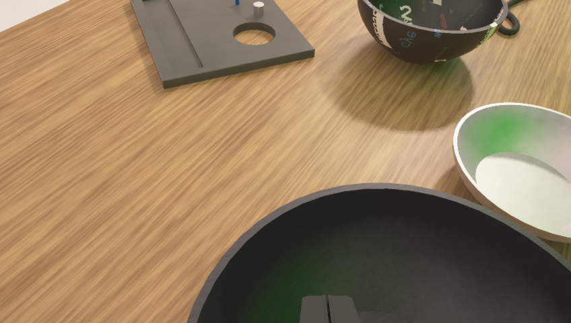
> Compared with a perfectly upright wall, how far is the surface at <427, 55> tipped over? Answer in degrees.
~35 deg
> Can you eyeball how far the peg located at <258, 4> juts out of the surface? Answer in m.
~0.01 metres
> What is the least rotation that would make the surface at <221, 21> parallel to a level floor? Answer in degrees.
~0 deg
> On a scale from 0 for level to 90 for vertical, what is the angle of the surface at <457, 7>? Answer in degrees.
~56 deg
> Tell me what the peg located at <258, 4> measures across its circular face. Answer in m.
~0.01 metres
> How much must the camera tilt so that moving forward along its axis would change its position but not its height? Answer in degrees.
~48 deg
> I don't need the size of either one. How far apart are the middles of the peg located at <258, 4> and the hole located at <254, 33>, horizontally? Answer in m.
~0.04 metres
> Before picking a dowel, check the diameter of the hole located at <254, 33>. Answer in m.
~0.04 metres
